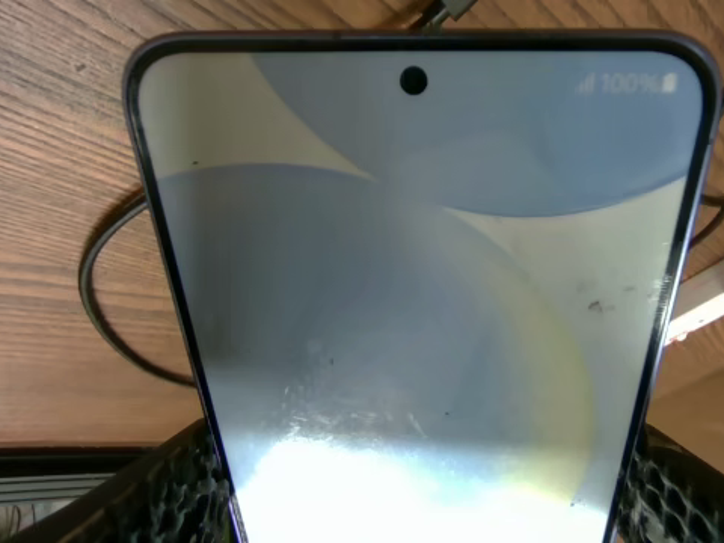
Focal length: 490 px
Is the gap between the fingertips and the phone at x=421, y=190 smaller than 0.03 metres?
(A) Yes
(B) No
B
